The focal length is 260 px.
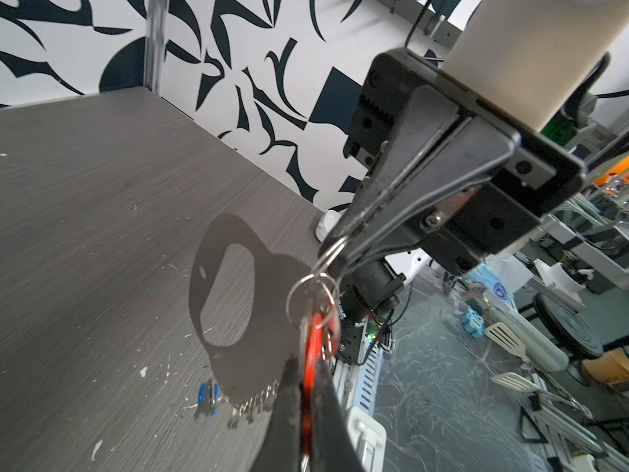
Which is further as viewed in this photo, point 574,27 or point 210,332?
point 210,332

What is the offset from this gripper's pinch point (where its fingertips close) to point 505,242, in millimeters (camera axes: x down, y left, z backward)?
(-45, -96, -35)

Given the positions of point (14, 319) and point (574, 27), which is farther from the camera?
point (14, 319)

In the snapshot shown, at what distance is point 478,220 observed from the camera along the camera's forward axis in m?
0.13

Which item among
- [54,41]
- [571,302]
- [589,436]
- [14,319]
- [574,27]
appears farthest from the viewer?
[571,302]

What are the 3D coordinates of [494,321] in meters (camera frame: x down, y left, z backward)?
(0.203, -0.457, -0.700)

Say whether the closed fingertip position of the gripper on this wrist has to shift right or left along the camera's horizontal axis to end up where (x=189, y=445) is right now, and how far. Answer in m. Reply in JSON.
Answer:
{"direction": "left", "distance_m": 0.141}

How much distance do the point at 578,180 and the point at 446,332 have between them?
61.8 centimetres

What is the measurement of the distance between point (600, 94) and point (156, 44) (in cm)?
101.2

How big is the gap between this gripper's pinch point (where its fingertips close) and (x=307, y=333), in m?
0.02

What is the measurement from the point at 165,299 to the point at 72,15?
0.60 m

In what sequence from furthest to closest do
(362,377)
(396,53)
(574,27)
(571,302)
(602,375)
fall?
(602,375) > (571,302) > (362,377) > (396,53) > (574,27)

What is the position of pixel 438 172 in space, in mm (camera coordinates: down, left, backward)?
(-21, -44, -96)

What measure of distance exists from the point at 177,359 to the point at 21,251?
0.26 metres

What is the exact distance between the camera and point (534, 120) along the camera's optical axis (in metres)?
0.11

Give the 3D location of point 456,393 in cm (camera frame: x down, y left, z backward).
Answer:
(28.8, -27.8, -54.2)

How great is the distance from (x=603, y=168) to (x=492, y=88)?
636 mm

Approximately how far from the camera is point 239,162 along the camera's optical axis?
70.1 centimetres

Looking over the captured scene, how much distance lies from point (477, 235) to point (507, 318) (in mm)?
700

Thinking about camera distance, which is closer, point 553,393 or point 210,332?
point 210,332

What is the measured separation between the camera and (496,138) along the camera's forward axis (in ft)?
0.34

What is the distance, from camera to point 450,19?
0.49 meters

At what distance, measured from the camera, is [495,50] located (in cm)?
10.8

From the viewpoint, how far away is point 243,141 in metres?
0.77

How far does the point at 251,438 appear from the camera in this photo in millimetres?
342

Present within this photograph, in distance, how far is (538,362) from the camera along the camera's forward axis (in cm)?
66.0

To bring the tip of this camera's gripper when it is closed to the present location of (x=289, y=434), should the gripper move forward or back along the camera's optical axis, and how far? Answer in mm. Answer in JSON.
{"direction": "back", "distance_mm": 34}
